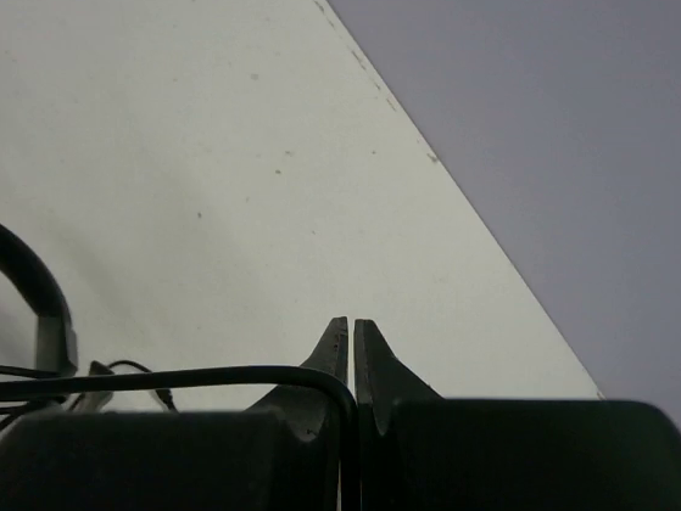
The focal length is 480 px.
**What distance is the spot at pixel <277, 197> from the camera at, in m? A rough figure will do.**
0.48 m

**Which of the spot at pixel <137, 91> or the spot at pixel <4, 144> is the shorter distance from the camera?**
the spot at pixel <4, 144>

**How far back from the spot at pixel <675, 448> is the spot at pixel <201, 12> along the optical axis, in m? A rough figure will do.**
0.46 m

**What's the distance to the spot at pixel <323, 310> from the camera position, in m? A rough figure will do.**
0.47 m

**In this picture, how far from the camera is the spot at pixel <172, 213>, in m? A rough figure will do.**
0.42 m

